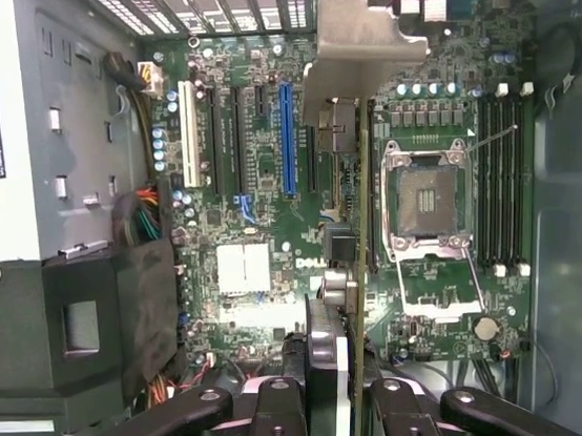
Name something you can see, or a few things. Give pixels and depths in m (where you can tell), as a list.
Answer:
- gpu (361, 210)
- motherboard (246, 180): 0.353 m

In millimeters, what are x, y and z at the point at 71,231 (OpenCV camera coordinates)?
(-131, 8, 250)

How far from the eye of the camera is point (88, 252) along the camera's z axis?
0.261 meters

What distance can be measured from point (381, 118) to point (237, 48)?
0.437 feet

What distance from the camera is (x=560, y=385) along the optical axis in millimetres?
308

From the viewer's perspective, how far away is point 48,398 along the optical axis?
0.758 ft

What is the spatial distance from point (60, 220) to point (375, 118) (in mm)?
243

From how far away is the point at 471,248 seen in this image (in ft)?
1.142

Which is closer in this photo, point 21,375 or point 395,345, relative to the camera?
point 21,375

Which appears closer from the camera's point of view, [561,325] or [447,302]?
[561,325]

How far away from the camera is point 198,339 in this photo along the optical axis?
1.218 ft

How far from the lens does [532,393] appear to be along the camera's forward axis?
1.147ft

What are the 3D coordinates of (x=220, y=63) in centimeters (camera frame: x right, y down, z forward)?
(-5.9, -12.9, 34.9)

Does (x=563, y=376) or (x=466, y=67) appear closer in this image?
(x=563, y=376)

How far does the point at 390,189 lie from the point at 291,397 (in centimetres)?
27.2

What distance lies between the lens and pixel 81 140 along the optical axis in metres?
0.267

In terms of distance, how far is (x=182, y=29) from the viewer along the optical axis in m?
0.332

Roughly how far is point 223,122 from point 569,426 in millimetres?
360
